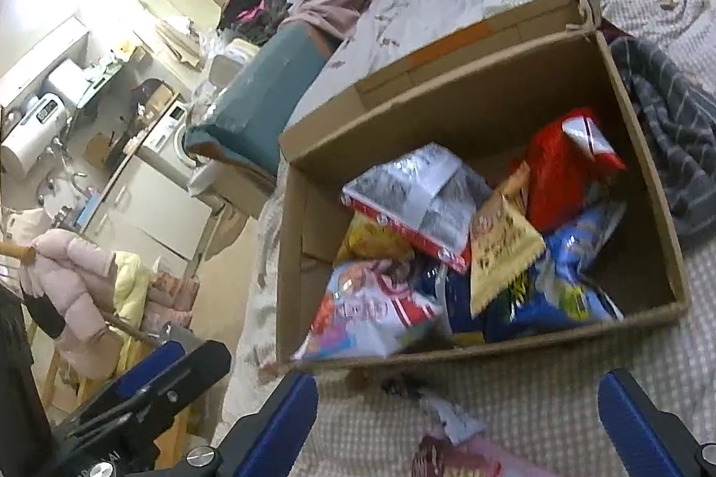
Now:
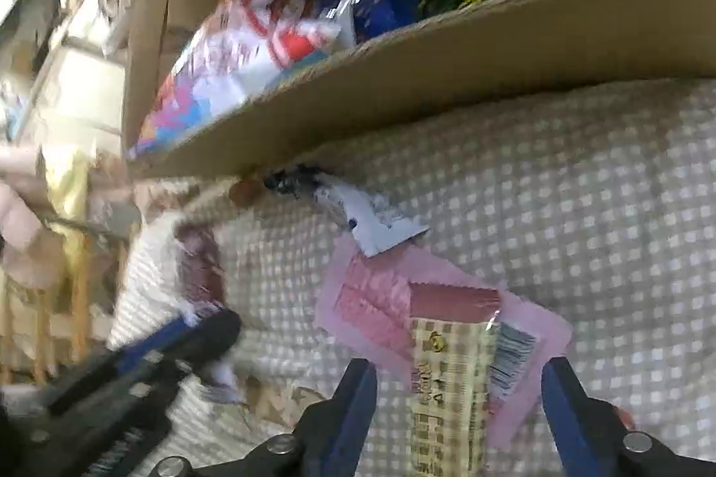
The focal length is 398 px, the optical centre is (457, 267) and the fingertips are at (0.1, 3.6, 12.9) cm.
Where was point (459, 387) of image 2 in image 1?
out of view
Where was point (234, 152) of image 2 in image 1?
[360, 364]
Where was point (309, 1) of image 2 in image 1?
[413, 265]
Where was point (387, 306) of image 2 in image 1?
[460, 471]
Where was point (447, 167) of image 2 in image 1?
[500, 392]
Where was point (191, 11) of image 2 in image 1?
[319, 239]
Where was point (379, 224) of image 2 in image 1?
[459, 424]
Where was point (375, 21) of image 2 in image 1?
[459, 297]
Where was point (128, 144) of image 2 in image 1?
[288, 348]
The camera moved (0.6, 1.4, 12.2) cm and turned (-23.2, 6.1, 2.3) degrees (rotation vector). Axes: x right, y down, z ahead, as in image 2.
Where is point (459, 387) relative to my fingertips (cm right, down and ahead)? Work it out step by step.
In image 1: out of view, so can't triangulate
Depth ≈ 13.9 cm
Right of the camera = (x - centre x) × depth / focal length = (459 - 457) × 13.9 / 398 = 0.1 cm
Down from the camera = (y - centre y) × depth / focal length = (387 - 267) × 13.9 / 398 = 4.2 cm
Offset = (right, down, depth) - fingertips = (0.1, 4.2, 13.9) - (0.1, 3.6, 12.9) = (0.0, 0.6, 1.0) cm
Is that point where the fingertips would close? maybe
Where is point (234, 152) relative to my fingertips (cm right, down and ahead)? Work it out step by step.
In image 1: (360, 364)
Lens distortion: too large to triangulate
Depth ≈ 15.7 cm
Right of the camera ≈ -10.2 cm
Down from the camera ≈ -5.3 cm
Offset = (right, down, depth) - fingertips = (-10.2, -5.3, 15.7) - (0.1, 3.6, 12.9) = (-10.3, -8.9, 2.8) cm
Is that point where the fingertips would close? no
